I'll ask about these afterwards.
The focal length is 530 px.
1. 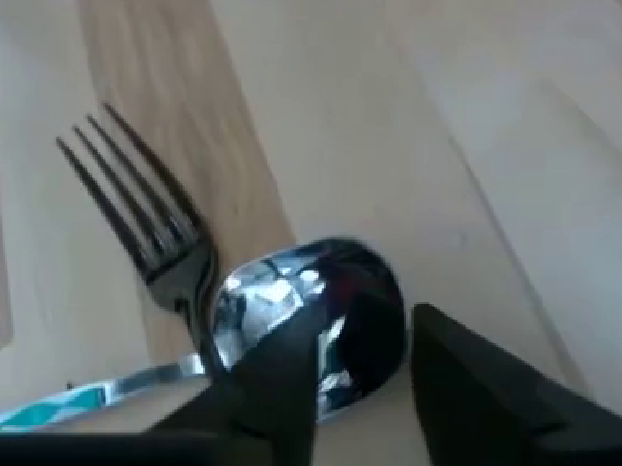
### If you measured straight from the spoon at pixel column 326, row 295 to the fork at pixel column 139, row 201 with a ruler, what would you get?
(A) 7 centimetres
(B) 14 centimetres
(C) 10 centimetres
A

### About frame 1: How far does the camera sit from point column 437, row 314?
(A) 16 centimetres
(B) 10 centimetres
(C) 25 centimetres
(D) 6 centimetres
B

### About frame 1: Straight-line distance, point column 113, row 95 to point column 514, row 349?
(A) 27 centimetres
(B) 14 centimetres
B

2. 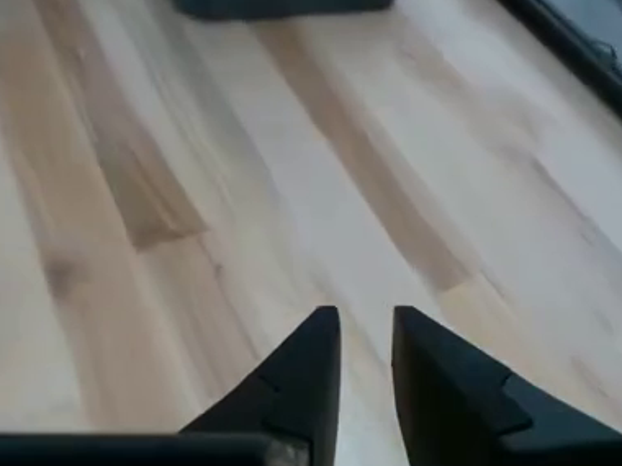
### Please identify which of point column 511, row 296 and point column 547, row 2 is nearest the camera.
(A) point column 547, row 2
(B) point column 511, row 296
B

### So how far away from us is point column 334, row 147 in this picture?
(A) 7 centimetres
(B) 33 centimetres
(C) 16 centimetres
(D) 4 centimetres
B

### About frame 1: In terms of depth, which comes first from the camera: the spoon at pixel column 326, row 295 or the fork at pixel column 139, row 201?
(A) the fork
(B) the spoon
B

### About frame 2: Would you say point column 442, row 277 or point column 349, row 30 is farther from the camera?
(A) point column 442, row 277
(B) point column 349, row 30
B

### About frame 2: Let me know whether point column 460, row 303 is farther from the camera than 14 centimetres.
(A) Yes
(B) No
A

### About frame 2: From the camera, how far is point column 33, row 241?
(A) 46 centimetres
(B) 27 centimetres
B

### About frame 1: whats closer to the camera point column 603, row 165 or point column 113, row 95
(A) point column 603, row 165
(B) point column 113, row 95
A

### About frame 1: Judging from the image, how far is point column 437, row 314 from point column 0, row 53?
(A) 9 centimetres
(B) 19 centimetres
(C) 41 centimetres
B

